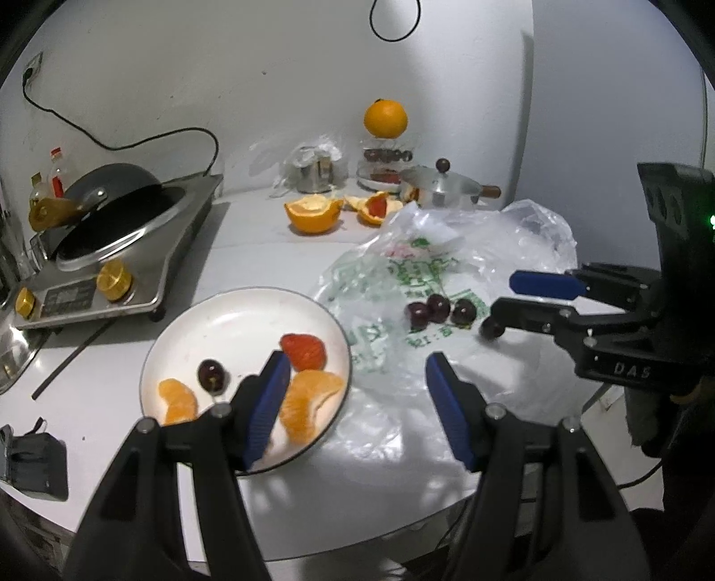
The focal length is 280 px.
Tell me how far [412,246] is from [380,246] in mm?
47

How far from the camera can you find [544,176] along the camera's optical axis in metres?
0.523

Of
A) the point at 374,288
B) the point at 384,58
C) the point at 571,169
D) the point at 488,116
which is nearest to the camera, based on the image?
the point at 374,288

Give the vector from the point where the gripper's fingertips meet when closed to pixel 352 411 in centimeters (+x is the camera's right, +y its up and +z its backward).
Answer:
(-0.2, -6.1, -6.7)

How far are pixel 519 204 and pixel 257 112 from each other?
1.892ft

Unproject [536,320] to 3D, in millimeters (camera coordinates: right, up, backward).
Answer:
(101, -18, -128)

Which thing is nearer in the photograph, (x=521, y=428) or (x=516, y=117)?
(x=521, y=428)

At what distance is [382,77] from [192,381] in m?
0.736

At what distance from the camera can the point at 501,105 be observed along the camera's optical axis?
0.661 m

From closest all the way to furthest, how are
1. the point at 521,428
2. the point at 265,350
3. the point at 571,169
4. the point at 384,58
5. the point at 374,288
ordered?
the point at 521,428
the point at 265,350
the point at 374,288
the point at 571,169
the point at 384,58

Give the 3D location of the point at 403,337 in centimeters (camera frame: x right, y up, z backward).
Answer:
(4.7, -4.7, -25.9)

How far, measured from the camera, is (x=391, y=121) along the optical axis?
0.485 m

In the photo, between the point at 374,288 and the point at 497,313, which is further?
the point at 374,288

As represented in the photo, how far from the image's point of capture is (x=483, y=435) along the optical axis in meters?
0.064

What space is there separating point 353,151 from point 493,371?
621mm

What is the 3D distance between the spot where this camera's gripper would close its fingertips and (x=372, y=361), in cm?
11.2

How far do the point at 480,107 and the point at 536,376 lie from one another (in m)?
0.811

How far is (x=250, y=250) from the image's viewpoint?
1.290ft

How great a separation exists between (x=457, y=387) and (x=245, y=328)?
0.222 metres

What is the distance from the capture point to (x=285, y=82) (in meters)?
0.486

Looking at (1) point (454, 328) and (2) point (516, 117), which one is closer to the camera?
(1) point (454, 328)

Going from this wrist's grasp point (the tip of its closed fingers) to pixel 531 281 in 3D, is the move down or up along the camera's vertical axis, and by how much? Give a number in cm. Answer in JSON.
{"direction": "up", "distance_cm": 4.0}

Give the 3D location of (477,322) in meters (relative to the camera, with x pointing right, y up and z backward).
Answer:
(0.136, -0.037, -0.282)

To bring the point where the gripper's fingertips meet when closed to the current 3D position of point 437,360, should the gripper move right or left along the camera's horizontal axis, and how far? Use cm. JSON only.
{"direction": "right", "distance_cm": 3.4}

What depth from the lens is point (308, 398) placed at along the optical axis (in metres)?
0.179

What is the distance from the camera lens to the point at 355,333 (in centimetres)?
26.5

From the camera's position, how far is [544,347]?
0.816 ft
